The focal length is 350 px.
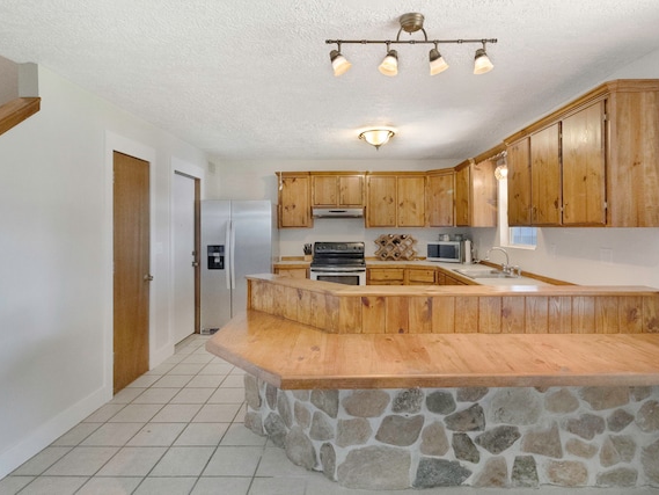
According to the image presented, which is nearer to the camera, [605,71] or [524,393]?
[524,393]

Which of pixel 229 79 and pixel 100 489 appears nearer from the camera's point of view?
pixel 100 489

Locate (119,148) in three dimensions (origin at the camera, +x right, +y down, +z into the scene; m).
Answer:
(-1.72, -0.81, 2.92)

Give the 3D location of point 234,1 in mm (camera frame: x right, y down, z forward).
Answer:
(-422, -1096, 1572)

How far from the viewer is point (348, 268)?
448 centimetres

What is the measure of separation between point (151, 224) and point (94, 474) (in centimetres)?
210

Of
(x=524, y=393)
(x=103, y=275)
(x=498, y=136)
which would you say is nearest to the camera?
(x=524, y=393)

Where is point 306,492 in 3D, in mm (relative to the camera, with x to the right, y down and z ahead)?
(-114, 1224, 1756)

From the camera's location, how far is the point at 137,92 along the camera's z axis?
8.56ft

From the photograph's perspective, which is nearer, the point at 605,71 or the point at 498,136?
the point at 605,71

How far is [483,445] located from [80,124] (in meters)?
3.26

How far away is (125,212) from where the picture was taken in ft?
9.94

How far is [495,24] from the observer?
172 cm

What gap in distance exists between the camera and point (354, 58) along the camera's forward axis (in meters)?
2.07

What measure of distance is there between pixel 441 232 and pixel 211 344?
401 cm

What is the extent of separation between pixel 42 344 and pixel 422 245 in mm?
4306

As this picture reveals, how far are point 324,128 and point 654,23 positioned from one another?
2.40 metres

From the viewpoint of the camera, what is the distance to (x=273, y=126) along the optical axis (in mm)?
3404

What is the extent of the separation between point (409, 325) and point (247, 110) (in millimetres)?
2196

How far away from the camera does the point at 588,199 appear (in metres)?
1.99

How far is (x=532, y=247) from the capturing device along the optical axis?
3.25 m

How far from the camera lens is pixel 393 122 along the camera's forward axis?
3.23m

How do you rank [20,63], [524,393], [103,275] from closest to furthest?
[524,393] < [20,63] < [103,275]
